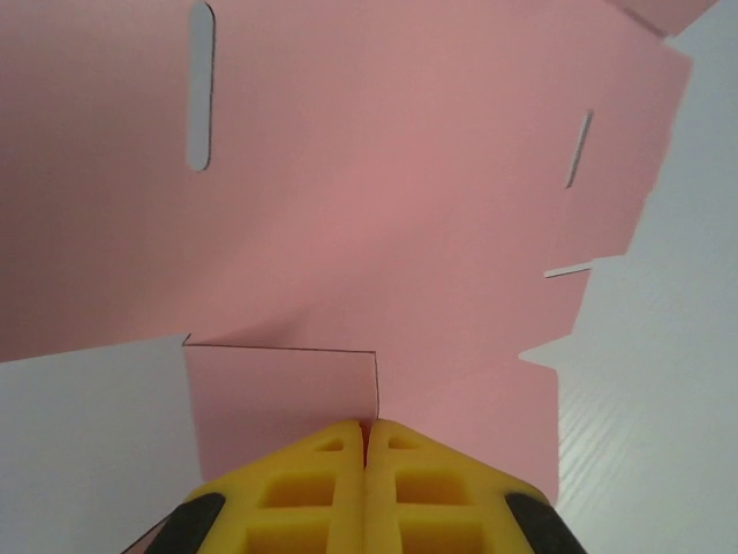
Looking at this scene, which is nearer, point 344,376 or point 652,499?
point 344,376

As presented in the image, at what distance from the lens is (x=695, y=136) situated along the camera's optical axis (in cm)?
35.1

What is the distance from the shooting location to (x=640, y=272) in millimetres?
304

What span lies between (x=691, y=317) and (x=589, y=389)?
9.5 cm

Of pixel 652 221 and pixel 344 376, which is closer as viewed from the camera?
pixel 344 376

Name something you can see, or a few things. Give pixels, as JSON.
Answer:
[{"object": "card", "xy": [381, 208]}]

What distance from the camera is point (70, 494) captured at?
216mm

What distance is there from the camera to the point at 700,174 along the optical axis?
340 millimetres

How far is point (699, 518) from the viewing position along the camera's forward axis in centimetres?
25.7

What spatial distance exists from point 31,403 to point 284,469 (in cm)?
22.2

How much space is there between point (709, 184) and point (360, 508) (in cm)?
39.4

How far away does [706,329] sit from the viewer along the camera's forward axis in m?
0.297

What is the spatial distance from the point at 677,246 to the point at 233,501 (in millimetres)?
352

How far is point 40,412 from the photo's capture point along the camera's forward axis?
0.225 metres

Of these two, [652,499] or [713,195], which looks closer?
[652,499]

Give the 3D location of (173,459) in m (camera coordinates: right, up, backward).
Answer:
(-0.097, -0.092, -0.227)

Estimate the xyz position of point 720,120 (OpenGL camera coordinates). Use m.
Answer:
(0.286, 0.126, -0.361)

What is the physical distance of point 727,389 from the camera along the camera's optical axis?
0.938 feet
